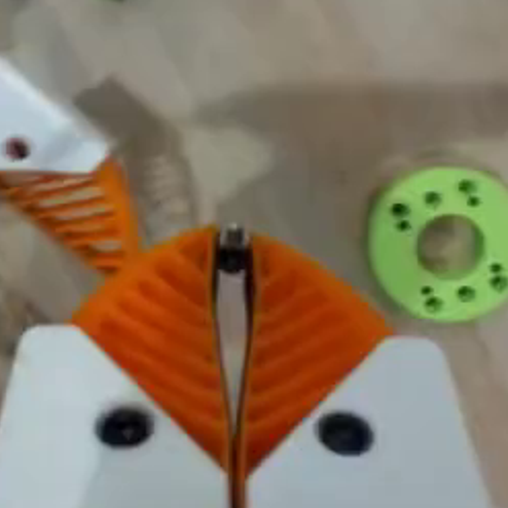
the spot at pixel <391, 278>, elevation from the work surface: 0.8 in
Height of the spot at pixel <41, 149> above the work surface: 7.5 in
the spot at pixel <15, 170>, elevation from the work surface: 7.5 in
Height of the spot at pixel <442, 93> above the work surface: 0.0 in
